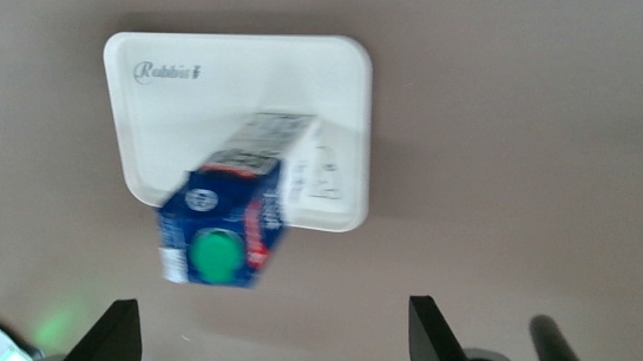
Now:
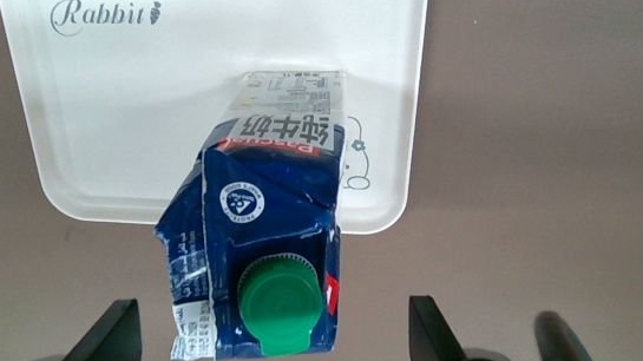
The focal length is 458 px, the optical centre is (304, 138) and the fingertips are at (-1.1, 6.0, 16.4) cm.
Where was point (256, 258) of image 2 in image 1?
[206, 230]
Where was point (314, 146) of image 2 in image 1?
[252, 172]
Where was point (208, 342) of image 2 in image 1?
[184, 272]
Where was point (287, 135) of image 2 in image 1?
[243, 163]
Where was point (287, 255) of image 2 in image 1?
[221, 230]
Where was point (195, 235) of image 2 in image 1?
[175, 215]
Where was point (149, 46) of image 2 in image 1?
[192, 93]
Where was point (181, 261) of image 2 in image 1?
[168, 227]
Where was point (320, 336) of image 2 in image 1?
[240, 276]
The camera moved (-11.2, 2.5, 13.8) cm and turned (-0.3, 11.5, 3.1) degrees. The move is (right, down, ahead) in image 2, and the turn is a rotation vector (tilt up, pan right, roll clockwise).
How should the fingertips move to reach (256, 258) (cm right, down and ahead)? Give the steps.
Same point in image 1: (206, 230)
Lens distortion: small
Corrected for the turn = (206, 230) rotated by (0.3, -11.5, -3.1) degrees = (110, 242)
Disparity in x = 110 - 256 = -146 px
Pixels from centre = 110 - 304 = -194 px
Depth = (focal length * move right - pixels from centre * move ahead) / disparity = (458 * (-11.2) - (-194) * 13.8) / (-146) = (-5129.6 - (-2677.2)) / (-146) = -2452.4 / (-146) = 16.8 cm
Right of the camera = (x - centre x) * depth / focal length = (256 - 304) * 16.8 / 458 = -1.8 cm
Down from the camera = (y - centre y) * depth / focal length = (258 - 138) * 16.8 / 458 = 4.4 cm
Offset = (right, down, depth) - fingertips = (-1.8, 4.4, 16.8) - (-1.1, 6.0, 16.4) = (-0.7, -1.6, 0.4) cm
If I closed now, would that point be between the fingertips? maybe
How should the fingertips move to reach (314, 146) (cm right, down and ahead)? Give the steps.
Same point in image 1: (252, 172)
Lens distortion: small
Corrected for the turn = (252, 172) rotated by (0.3, -11.5, -3.1) degrees = (157, 176)
Disparity in x = 157 - 314 = -157 px
Pixels from centre = 157 - 304 = -147 px
Depth = (focal length * move right - pixels from centre * move ahead) / disparity = (458 * (-11.2) - (-147) * 13.8) / (-157) = (-5129.6 - (-2028.6)) / (-157) = -3101 / (-157) = 19.8 cm
Right of the camera = (x - centre x) * depth / focal length = (314 - 304) * 19.8 / 458 = 0.4 cm
Down from the camera = (y - centre y) * depth / focal length = (146 - 138) * 19.8 / 458 = 0.3 cm
Offset = (right, down, depth) - fingertips = (0.4, 0.3, 19.8) - (-1.1, 6.0, 16.4) = (1.5, -5.7, 3.4) cm
If I closed now, would that point be between the fingertips? no
